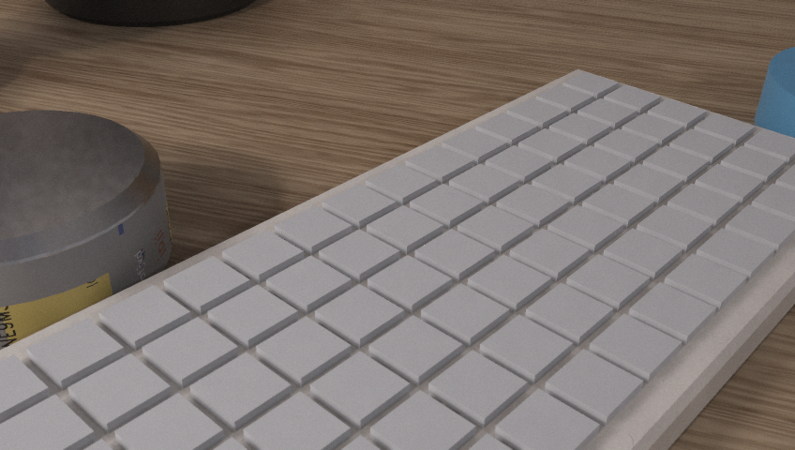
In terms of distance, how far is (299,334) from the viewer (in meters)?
0.21

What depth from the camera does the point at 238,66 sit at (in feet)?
1.30

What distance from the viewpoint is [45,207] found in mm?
219

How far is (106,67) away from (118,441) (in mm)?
254

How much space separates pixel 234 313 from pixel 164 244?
4.7 centimetres

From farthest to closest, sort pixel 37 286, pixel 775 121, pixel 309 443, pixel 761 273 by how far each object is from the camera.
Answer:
pixel 775 121, pixel 761 273, pixel 37 286, pixel 309 443

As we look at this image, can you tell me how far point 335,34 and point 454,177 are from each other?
0.613ft

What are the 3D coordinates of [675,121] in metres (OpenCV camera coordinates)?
(0.103, -0.039, 0.316)

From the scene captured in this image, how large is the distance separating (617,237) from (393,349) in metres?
0.09

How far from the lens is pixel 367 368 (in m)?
0.20

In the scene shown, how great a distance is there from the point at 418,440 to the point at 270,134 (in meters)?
0.18

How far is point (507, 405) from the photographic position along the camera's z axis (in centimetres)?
19.0

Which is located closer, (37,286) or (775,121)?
(37,286)

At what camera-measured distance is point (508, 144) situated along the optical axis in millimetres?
300

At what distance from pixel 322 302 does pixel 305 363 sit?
26mm

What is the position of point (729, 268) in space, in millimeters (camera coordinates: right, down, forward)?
(93, 12, 237)

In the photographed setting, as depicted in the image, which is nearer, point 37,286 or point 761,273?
point 37,286

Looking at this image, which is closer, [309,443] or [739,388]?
[309,443]

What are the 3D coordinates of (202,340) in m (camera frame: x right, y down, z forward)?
(-0.047, 0.028, 0.203)

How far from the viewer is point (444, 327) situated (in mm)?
212

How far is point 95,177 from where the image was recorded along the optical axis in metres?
0.23

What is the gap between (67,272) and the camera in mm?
214

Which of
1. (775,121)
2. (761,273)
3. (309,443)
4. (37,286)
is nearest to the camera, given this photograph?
(309,443)
